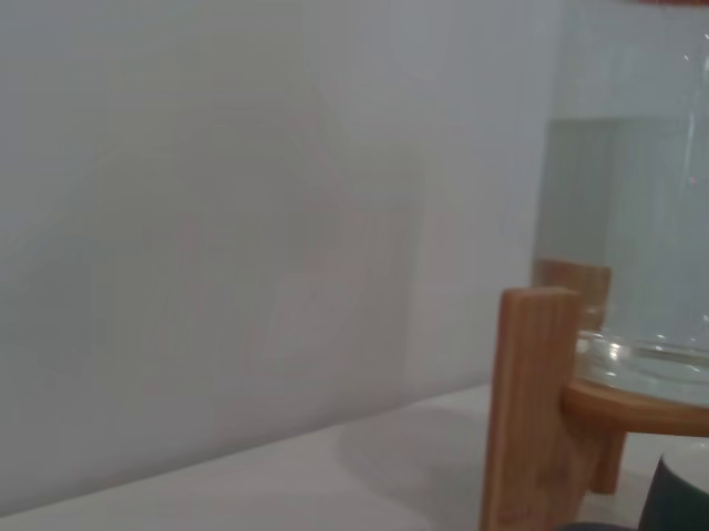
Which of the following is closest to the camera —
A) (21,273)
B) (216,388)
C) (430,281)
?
(21,273)

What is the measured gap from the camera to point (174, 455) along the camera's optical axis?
423 millimetres

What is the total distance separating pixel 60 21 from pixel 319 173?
18.2cm

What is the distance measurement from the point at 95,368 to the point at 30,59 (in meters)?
0.166

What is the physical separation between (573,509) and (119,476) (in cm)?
25.5

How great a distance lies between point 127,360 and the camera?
0.390 metres

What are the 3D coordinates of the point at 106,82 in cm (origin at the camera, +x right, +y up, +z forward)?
(-12.4, 9.6, 35.2)

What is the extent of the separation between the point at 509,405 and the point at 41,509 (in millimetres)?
255

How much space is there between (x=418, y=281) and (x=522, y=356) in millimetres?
270

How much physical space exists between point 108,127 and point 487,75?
12.68 inches

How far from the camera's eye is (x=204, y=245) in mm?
408

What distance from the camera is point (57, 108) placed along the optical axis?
33.9 cm

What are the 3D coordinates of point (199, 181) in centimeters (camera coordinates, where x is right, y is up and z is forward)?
(-8.7, 5.1, 39.8)

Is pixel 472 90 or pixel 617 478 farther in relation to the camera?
pixel 472 90

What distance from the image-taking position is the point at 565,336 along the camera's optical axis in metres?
0.283

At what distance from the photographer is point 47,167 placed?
0.341m

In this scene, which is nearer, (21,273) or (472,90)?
(21,273)

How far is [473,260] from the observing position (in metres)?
0.589

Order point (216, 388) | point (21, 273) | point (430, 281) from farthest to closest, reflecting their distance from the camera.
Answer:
point (430, 281)
point (216, 388)
point (21, 273)

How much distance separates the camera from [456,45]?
523 mm

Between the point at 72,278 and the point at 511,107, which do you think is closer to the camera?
the point at 72,278

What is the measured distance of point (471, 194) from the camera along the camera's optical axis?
1.873 feet

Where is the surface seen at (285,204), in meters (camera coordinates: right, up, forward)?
(-0.041, 0.042, 0.442)
